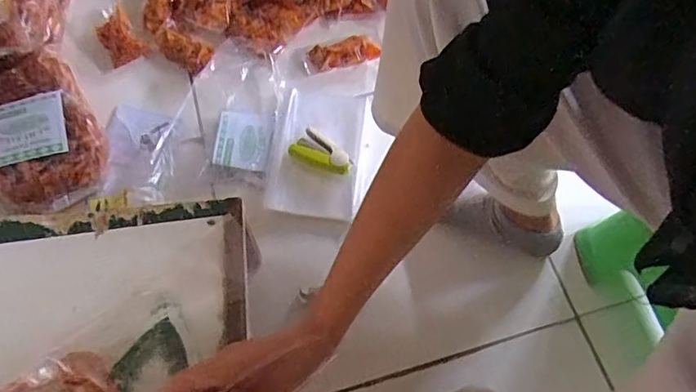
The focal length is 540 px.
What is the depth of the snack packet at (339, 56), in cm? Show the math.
Edge pixels: (308, 65), (380, 46)
Actual span ≈ 11.7 cm
Span in the image = √((380 − 308)² + (65 − 46)²) = 74 px
Distance from the camera = focal length × actual span / span in the image = 540 × 11.7 / 74 = 85.4 cm
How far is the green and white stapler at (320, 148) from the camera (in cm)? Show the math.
Edge pixels: (297, 140), (348, 170)
Actual span ≈ 8.3 cm
Span in the image = √((348 − 297)² + (170 − 140)²) = 59 px
Distance from the camera = focal length × actual span / span in the image = 540 × 8.3 / 59 = 76.0 cm
